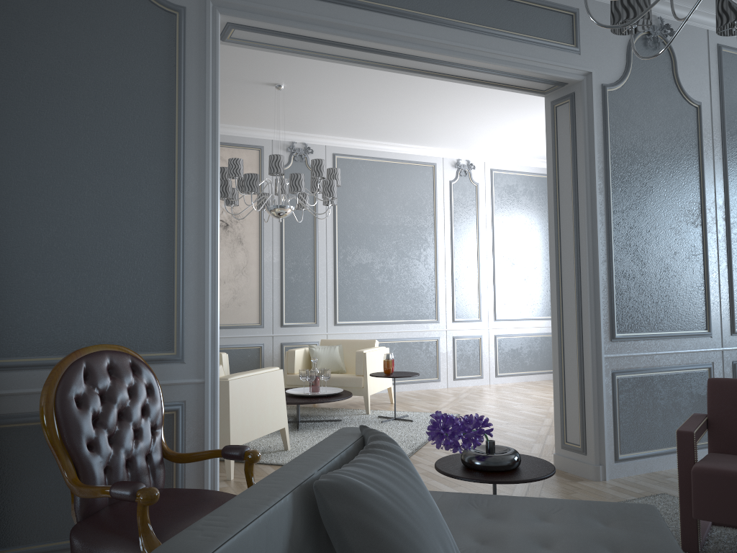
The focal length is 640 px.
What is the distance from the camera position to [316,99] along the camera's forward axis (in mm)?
5535

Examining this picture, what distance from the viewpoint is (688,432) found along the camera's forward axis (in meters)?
2.41

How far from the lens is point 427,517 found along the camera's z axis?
116cm

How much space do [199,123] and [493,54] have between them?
1.58 meters

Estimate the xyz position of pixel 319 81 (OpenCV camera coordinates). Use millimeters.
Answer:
(-388, -1471, 5094)

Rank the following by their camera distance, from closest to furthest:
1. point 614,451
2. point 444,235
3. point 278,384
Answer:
point 614,451 < point 278,384 < point 444,235

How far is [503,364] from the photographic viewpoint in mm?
7632

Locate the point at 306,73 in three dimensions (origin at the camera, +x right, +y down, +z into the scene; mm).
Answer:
(-481, -1480, 4932)

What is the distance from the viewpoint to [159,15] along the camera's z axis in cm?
257

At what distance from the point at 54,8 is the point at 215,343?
1414mm

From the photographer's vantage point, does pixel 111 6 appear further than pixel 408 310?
No

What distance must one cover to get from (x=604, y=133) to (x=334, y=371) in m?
3.41

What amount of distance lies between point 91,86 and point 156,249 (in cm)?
66

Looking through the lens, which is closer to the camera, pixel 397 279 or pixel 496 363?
pixel 397 279

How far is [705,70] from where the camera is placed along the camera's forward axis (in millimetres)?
3985

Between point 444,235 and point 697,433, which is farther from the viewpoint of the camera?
point 444,235

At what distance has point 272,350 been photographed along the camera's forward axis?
21.1 ft

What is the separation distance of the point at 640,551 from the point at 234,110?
5.16 metres

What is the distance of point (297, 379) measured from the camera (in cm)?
576

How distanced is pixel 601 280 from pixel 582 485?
1.09m

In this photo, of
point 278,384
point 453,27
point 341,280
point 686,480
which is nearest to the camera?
point 686,480

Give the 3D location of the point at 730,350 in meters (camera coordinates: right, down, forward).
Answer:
(2.23, 0.52, 3.93)

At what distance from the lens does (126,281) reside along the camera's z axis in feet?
8.04
